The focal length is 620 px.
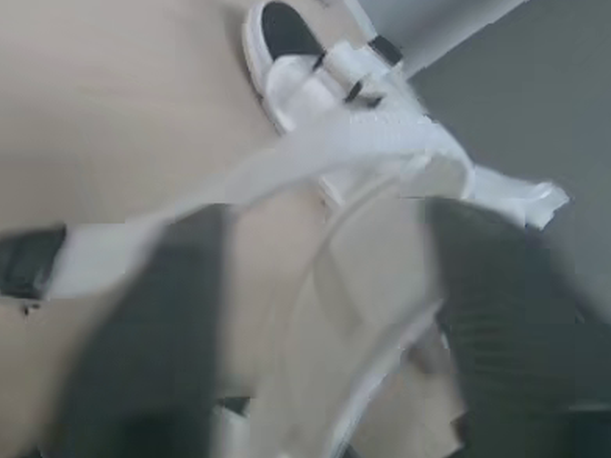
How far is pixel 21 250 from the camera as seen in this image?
117 millimetres

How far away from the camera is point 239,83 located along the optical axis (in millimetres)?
396

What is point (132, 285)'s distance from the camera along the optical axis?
75mm

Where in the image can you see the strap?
[291,175]

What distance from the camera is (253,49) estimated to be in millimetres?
369

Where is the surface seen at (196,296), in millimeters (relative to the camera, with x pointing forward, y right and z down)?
(72, -13, 8)

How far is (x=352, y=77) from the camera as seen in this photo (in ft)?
1.166

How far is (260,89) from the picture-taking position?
370mm

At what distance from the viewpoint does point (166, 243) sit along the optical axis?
0.264ft

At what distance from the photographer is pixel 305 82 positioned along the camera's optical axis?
1.182 feet
